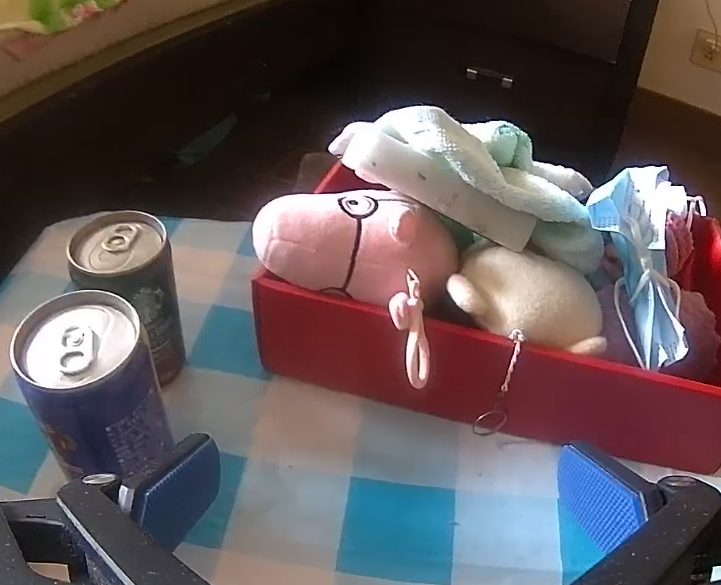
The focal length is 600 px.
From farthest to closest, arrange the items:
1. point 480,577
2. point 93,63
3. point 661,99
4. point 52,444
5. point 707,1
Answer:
point 661,99 → point 707,1 → point 93,63 → point 480,577 → point 52,444

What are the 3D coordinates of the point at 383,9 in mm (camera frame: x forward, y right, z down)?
(1056, 38, -544)

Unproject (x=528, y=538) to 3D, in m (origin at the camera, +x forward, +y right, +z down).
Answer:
(0.272, 0.083, 0.123)

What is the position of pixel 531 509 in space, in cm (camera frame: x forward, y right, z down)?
(28.5, 8.7, 11.2)

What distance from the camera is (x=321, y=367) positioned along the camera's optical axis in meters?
0.329

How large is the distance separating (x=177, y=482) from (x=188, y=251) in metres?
0.338

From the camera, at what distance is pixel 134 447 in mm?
219

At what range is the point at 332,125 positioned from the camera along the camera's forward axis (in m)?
1.180

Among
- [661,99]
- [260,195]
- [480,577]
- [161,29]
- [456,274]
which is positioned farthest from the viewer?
[661,99]

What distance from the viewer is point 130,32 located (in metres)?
0.580

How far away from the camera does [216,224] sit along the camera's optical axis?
0.458m

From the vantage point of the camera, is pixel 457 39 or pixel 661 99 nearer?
pixel 457 39

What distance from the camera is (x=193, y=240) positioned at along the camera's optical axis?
44.1 cm

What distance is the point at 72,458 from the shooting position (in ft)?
0.692

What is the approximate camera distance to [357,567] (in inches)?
10.13

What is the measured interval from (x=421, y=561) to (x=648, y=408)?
139mm

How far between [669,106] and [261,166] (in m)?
0.966

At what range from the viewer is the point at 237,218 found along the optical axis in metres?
0.926

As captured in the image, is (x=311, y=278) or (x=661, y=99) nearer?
(x=311, y=278)

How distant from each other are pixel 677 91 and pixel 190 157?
43.81 inches

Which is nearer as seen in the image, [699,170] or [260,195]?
[260,195]

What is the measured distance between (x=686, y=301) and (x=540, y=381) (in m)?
0.111

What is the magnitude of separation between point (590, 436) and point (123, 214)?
0.280 m
